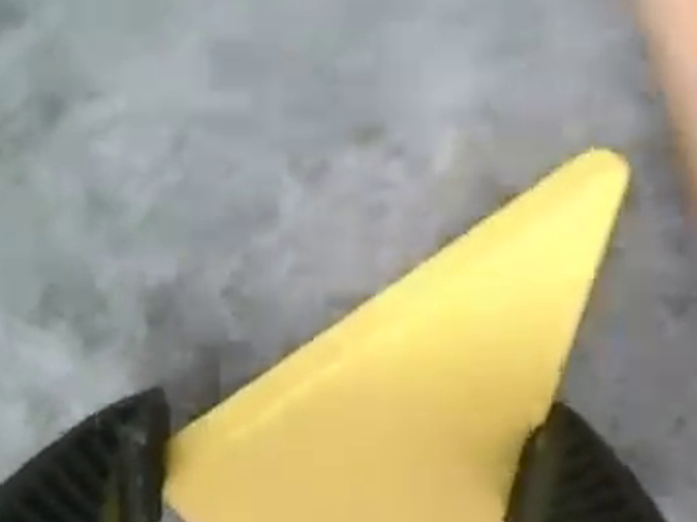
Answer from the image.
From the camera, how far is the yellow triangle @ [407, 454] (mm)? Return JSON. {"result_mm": 116}
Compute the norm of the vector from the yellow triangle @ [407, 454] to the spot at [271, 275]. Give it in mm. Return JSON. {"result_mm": 29}
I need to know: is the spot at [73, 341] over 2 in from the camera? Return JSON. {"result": true}
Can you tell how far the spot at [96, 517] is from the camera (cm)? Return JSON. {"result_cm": 9.5}
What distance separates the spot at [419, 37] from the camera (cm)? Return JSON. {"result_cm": 10.4}
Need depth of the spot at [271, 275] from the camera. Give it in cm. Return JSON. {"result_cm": 11.5}
